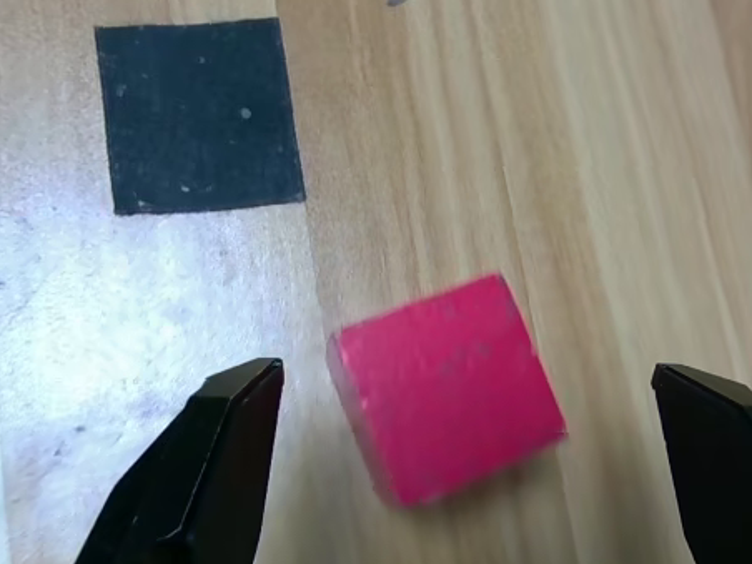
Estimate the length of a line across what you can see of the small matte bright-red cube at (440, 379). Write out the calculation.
Real span ~ 4.0 cm
Opposite edges: (409, 302), (481, 481)
Apparent span = sqrt((481 - 409)**2 + (481 - 302)**2) = 193 px
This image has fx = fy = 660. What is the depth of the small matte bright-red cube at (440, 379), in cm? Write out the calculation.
Depth = focal length * real span / apparent span = 660 * 4.0 / 193 = 13.7 cm
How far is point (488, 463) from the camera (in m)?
0.135
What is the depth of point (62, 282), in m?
0.165
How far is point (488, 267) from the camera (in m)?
0.184
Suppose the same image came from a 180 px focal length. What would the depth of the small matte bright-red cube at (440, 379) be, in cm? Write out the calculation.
Depth = focal length * real span / apparent span = 180 * 4.0 / 193 = 3.7 cm
